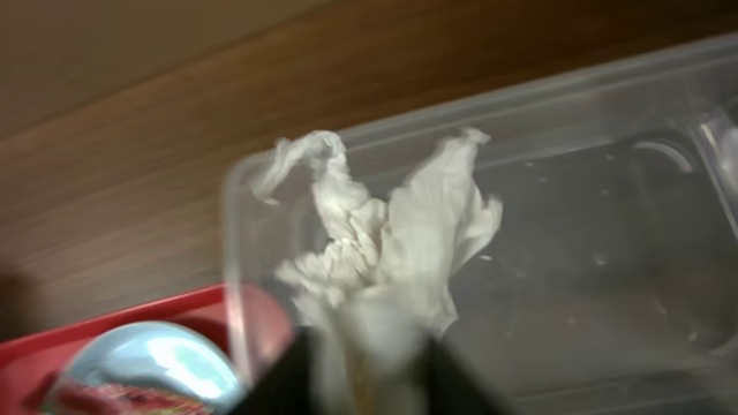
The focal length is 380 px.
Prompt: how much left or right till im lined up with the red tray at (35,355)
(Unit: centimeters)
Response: 28.8 centimeters left

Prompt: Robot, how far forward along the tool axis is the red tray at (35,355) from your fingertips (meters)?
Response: 0.165 meters

